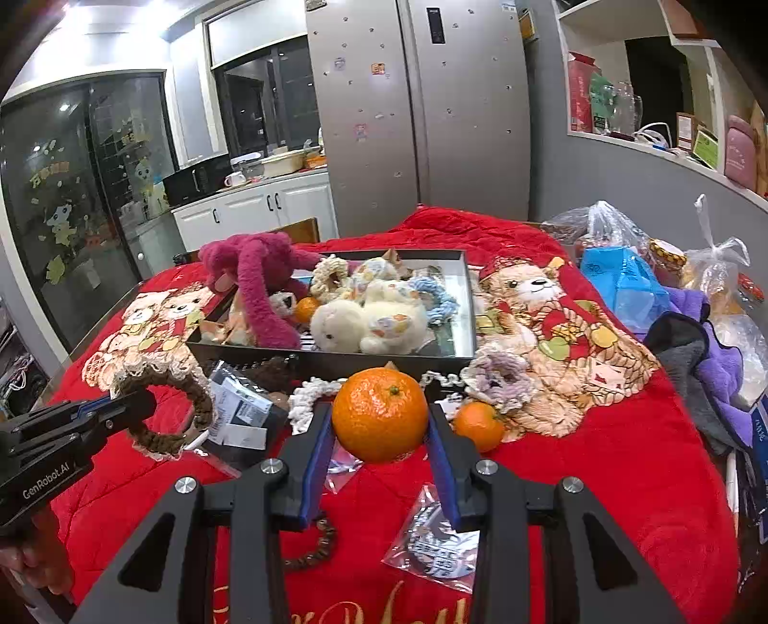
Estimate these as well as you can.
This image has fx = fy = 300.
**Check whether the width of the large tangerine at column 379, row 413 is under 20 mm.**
nope

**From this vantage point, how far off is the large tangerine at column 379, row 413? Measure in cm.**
10.2 cm

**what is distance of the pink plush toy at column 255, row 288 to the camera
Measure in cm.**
26.9 cm

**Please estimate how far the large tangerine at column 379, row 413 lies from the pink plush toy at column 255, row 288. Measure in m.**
0.218 m

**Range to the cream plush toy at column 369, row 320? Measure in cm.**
24.2 cm

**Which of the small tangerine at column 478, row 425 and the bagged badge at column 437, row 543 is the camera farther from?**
the small tangerine

